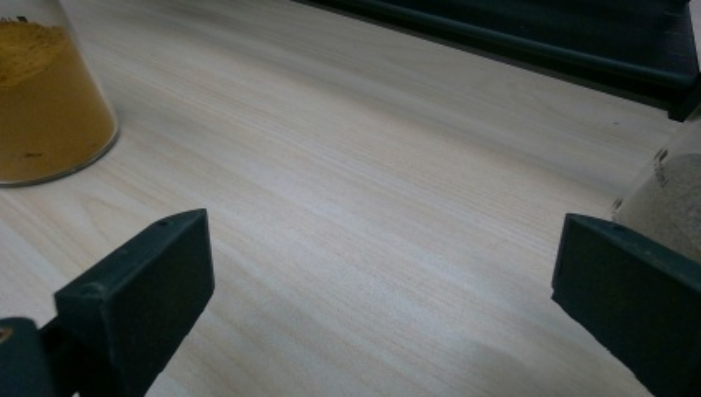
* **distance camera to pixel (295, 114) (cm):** 20.5
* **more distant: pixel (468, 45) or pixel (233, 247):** pixel (468, 45)
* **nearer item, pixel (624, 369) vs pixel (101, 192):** pixel (624, 369)
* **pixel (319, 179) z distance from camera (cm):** 16.9
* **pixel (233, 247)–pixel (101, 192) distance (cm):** 6.8
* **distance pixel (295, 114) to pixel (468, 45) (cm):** 16.6
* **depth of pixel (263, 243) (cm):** 14.2
